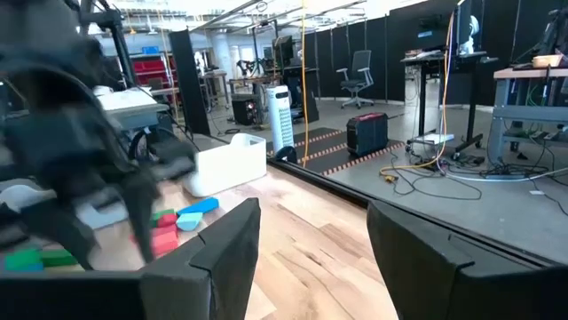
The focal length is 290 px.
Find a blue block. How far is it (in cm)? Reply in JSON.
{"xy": [188, 220], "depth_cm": 48.0}
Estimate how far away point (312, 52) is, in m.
5.625
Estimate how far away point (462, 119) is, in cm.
354.7
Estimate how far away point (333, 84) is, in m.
5.644
